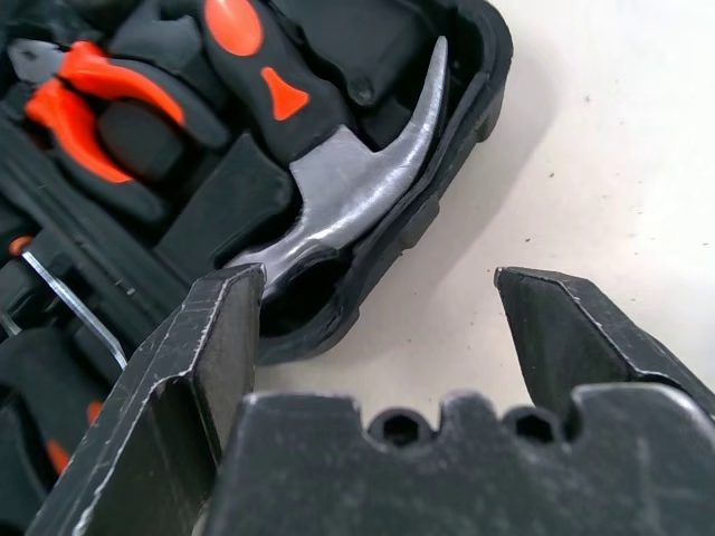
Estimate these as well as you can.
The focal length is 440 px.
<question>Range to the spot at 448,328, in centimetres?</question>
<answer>about 14.2 centimetres</answer>
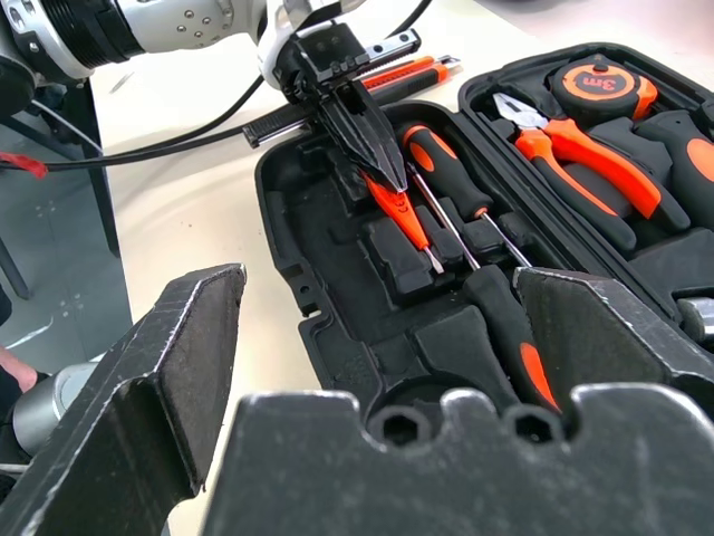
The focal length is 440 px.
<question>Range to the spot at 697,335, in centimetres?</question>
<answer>about 20.2 centimetres</answer>
